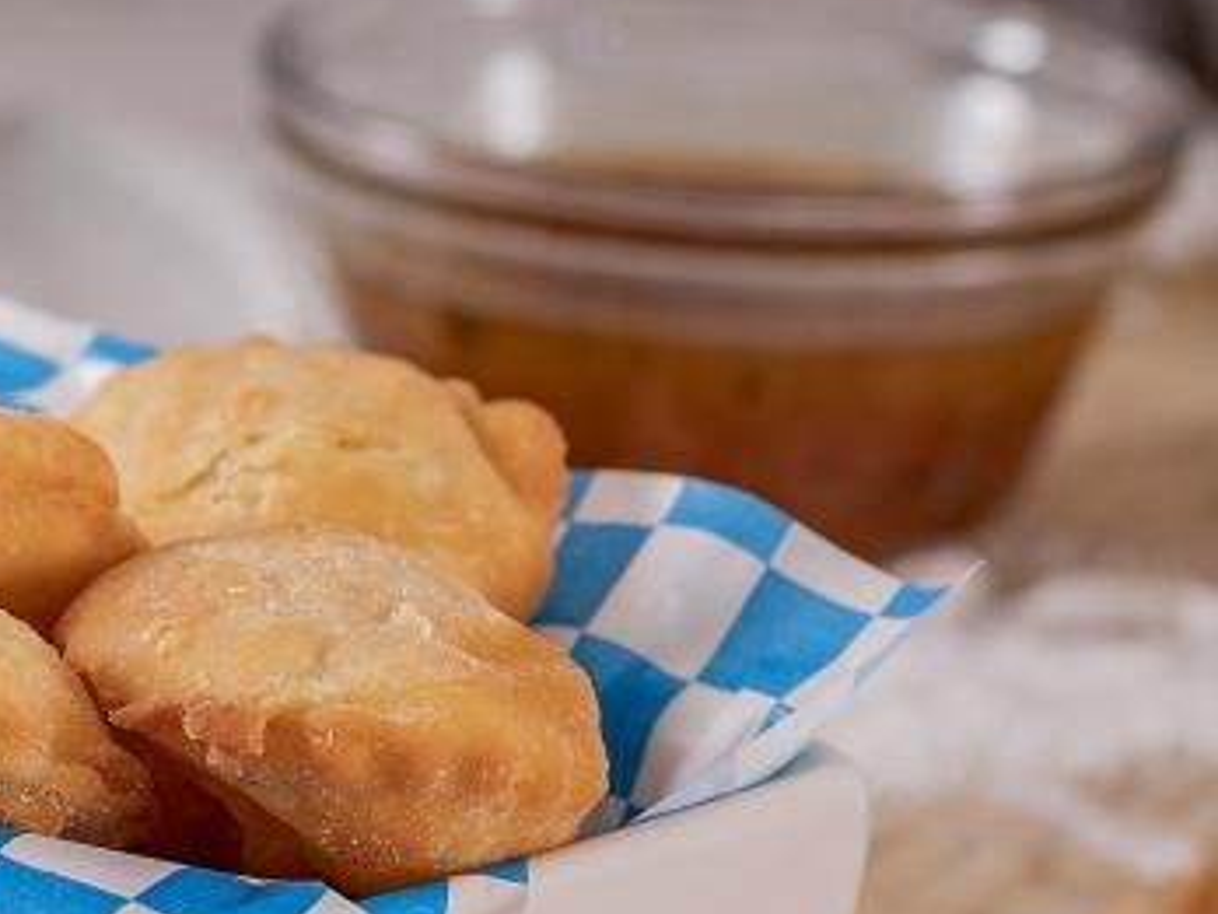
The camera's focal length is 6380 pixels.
Q: In this picture, how far from the camera is the glass bowl @ [729, 211]? (in meters) Return JSON.
A: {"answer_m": 0.977}
Q: What is the range offset of the spot at [922, 306] behind the stack of fried pastries @ [131, 614]? (in meters) Return JSON.
A: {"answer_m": 0.296}
Q: Measure the stack of fried pastries @ [131, 614] to the checkered paper napkin @ [1, 898], straight line. (in meters) Return JSON.
A: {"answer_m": 0.045}
Q: does the spot at [743, 551] exceed 0.4m in distance from the camera
Return JSON.
A: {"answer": true}
